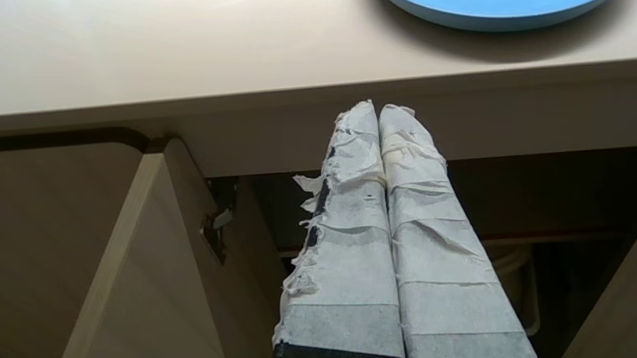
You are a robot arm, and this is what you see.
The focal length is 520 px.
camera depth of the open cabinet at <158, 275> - 37 cm.
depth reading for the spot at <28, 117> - 36 cm.
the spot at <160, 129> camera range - 38 cm.
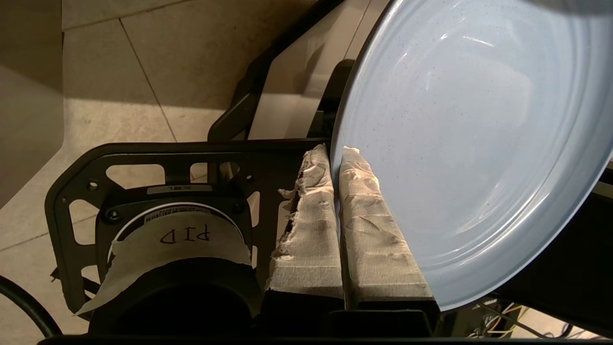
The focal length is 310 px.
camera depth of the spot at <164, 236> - 17 cm.
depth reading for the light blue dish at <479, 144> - 19 cm.
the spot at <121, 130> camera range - 59 cm.
